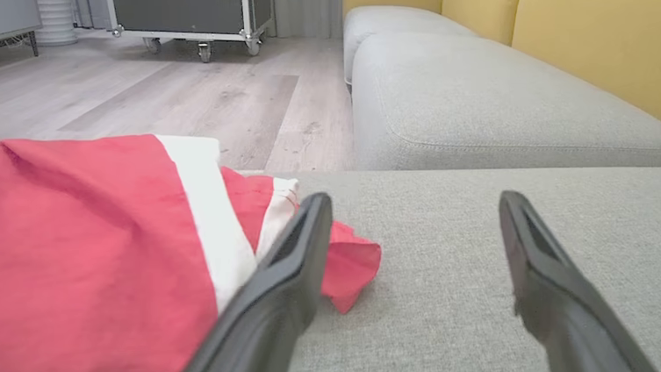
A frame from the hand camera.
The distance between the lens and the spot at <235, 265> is 20.8 cm.
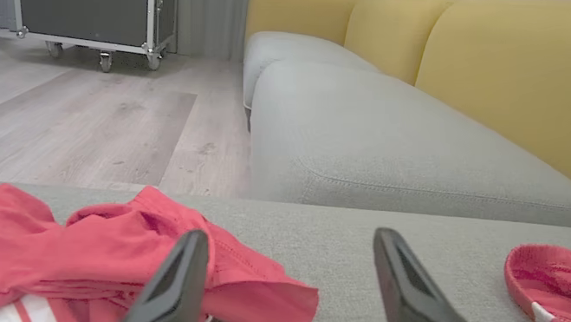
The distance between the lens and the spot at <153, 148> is 151.0 cm.
